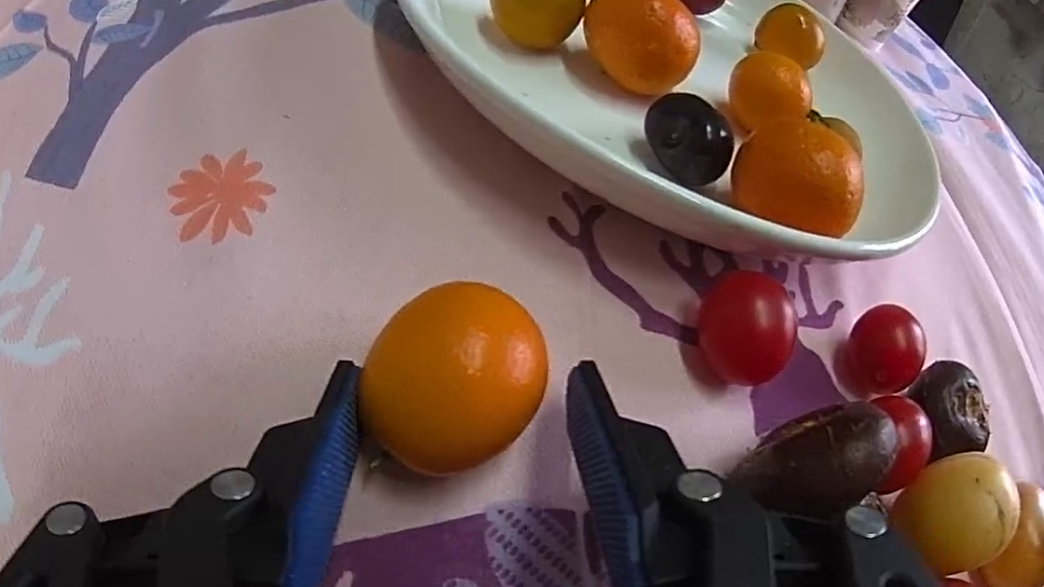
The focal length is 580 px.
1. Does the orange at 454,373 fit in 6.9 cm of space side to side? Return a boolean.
True
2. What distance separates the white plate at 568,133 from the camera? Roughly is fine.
14 cm
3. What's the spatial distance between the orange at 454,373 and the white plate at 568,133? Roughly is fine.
7 cm
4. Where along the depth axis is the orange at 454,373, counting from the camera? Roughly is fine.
10 cm
